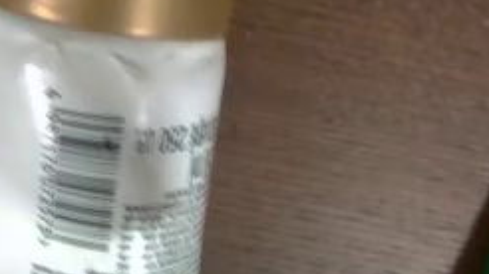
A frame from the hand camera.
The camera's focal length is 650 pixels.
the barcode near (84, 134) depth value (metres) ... 0.113
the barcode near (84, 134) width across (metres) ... 0.013
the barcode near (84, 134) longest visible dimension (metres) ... 0.025
